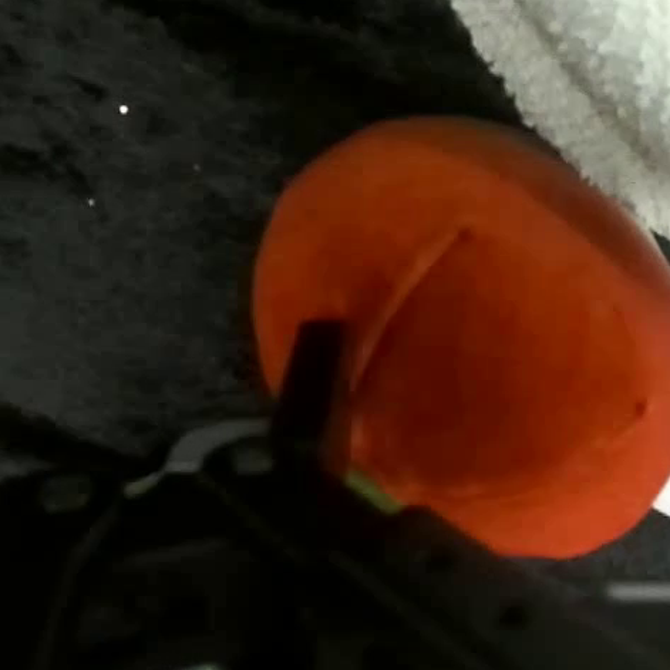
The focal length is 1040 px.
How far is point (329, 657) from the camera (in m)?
0.095
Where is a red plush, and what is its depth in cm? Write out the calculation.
Pixel: (447, 242)
Edges: (288, 188), (669, 474)
Size in pixels = √((669 − 288)² + (474 − 188)²) = 476 px
Real size ≈ 8.0 cm
Depth = focal length × real size / size in pixels = 1040 × 8.0 / 476 = 17.5 cm
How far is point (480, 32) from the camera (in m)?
0.175
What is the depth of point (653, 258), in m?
0.169
